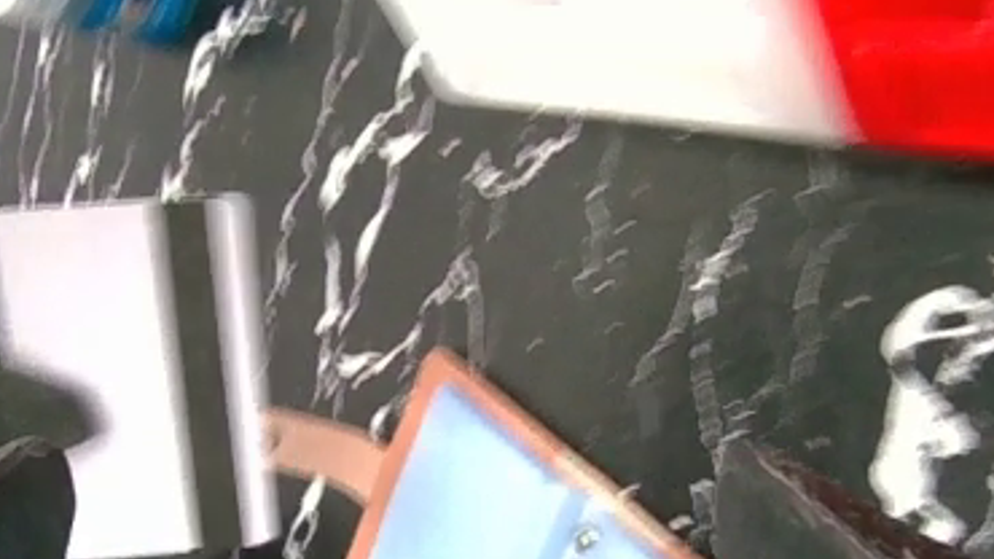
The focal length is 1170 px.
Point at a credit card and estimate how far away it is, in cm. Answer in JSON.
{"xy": [124, 377], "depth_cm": 25.6}
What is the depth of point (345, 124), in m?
0.401
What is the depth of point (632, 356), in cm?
30.8
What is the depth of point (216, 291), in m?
0.251
